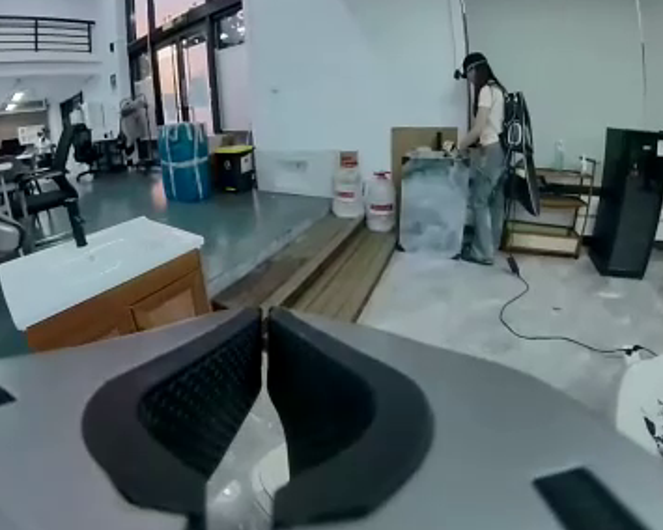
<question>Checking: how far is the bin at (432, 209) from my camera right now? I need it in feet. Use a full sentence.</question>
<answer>Measured from the camera, the bin at (432, 209) is 7.4 ft away.</answer>
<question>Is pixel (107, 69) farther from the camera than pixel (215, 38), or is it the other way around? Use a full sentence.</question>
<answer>Depth comparison of pixel (107, 69) and pixel (215, 38): the farther is pixel (107, 69).</answer>
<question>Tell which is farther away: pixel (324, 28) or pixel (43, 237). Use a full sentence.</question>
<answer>Between pixel (324, 28) and pixel (43, 237), the more distant from the lens is pixel (324, 28).</answer>
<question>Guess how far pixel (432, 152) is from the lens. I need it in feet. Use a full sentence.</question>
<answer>Along the camera's viewing axis, pixel (432, 152) is 7.4 ft out.</answer>
